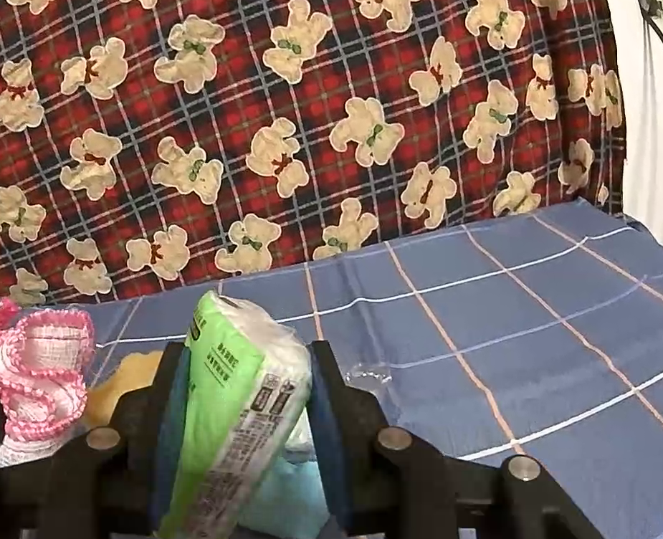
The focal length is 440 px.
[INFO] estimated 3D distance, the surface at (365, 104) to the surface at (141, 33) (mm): 227
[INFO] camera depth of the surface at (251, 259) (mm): 463
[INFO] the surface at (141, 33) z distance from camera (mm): 338
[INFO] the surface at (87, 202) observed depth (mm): 393
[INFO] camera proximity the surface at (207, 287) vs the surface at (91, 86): surface at (91, 86)
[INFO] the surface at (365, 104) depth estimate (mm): 412
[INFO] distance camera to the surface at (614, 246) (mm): 364
